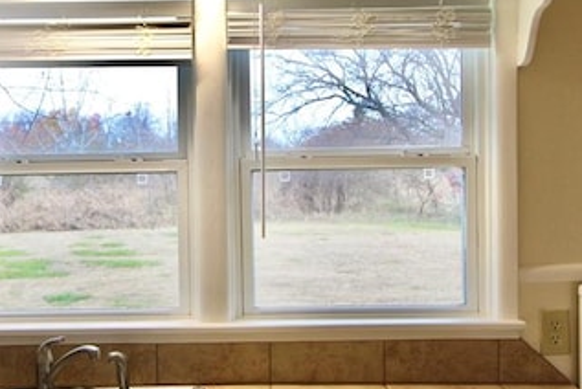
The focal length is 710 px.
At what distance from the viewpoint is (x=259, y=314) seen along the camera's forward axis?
2012mm

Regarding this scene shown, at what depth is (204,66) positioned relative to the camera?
1.92 meters

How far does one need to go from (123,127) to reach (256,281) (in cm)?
58

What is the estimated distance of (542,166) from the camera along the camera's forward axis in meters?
1.96

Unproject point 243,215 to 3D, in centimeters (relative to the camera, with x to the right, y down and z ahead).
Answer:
(-14, 6, 200)

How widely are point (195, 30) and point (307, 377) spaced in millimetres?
994

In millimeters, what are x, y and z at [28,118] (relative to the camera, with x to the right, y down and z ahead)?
(-752, -218, 1986)

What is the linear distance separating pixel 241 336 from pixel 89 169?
635 millimetres

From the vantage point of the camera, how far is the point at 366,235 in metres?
2.04

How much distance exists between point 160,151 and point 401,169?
687 mm

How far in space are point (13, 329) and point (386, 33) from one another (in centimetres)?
130

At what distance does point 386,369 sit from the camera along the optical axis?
76.9 inches

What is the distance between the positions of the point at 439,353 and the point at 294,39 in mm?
939

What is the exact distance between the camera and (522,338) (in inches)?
77.5

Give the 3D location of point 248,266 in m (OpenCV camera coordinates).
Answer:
(-0.12, 0.21, 2.01)

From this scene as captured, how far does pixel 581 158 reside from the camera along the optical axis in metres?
1.96

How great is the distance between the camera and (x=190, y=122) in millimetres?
2003

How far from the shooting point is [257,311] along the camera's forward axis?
201cm
